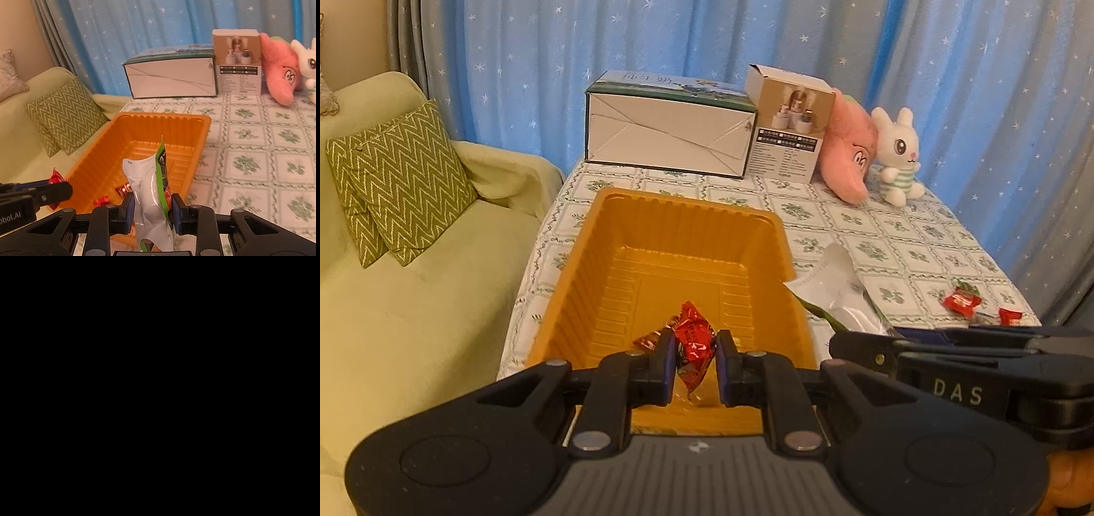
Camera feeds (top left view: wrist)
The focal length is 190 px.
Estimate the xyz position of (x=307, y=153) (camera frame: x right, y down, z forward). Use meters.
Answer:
(0.303, 0.041, 0.309)

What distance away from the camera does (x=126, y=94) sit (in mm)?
1289

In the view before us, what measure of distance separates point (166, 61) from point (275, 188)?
42.8cm

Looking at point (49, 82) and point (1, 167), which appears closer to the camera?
point (1, 167)

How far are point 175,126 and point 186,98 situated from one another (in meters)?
0.20

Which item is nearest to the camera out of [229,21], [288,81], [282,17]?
[288,81]

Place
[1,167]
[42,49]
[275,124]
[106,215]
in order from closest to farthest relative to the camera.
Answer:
[106,215] < [275,124] < [1,167] < [42,49]

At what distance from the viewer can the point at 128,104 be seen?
2.038 ft

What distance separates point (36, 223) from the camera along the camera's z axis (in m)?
0.07

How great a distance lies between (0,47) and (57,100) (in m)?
0.69

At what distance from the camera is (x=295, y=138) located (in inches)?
13.74

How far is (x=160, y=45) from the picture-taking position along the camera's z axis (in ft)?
2.95

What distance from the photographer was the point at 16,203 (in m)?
0.09

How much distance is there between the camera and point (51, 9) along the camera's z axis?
1030 mm

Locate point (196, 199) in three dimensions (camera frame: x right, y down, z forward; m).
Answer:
(0.062, 0.115, 0.298)

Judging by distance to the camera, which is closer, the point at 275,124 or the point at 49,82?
the point at 275,124

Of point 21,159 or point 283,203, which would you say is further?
point 21,159

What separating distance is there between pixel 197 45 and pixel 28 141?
1.09 meters

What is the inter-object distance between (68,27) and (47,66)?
1.335 ft

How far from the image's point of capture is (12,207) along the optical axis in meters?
0.09

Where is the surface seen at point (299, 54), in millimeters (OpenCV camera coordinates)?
(389, -217, 411)

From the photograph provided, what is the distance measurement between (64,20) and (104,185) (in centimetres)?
123.9

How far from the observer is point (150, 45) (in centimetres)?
94.1
